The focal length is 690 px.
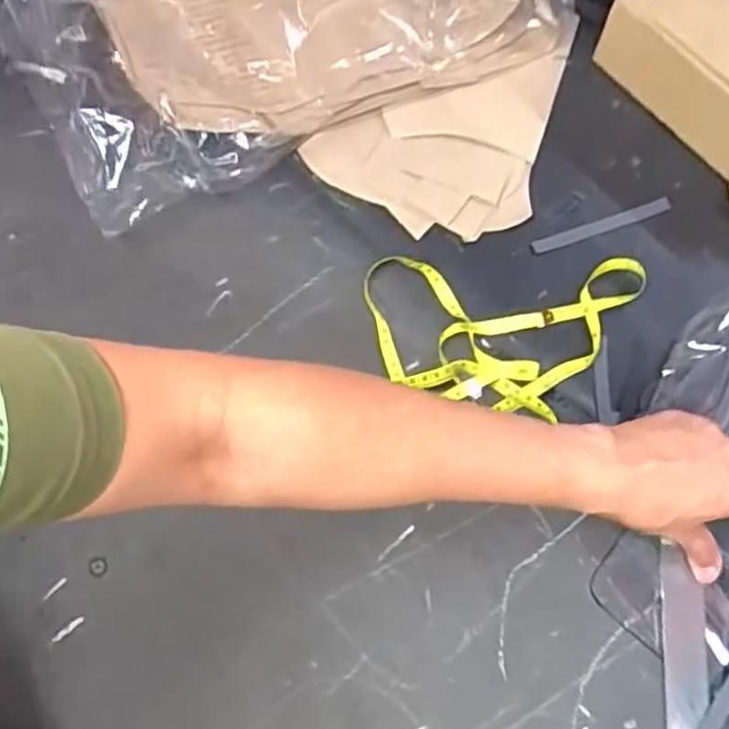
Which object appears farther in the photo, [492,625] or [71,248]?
[71,248]

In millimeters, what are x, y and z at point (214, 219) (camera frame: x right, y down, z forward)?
(-130, -119, 613)

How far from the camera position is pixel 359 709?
1.506 ft

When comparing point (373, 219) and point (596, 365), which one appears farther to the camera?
point (373, 219)

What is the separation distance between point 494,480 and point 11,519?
0.812 ft

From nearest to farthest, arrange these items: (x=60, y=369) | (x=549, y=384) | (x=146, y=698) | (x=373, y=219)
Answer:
(x=60, y=369) → (x=146, y=698) → (x=549, y=384) → (x=373, y=219)

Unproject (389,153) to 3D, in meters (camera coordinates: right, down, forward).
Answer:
(0.023, -0.194, 0.685)

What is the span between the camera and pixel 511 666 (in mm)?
474

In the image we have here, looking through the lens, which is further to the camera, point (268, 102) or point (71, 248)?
point (268, 102)

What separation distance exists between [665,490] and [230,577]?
0.994 ft

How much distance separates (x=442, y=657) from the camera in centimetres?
47.6

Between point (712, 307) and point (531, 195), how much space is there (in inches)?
7.55

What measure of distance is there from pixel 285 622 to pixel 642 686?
257mm

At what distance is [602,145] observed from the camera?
27.74 inches

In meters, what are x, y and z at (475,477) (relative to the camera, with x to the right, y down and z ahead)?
(0.062, 0.066, 0.387)

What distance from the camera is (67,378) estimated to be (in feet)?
0.912

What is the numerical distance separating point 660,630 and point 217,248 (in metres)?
0.462

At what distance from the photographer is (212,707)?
1.502ft

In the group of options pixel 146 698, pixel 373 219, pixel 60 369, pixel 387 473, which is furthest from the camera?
pixel 373 219

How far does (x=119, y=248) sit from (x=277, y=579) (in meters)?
0.307

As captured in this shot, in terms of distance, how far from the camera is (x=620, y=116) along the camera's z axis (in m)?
0.727

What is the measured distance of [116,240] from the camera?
0.594 m

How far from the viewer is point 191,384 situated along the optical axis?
0.316 m
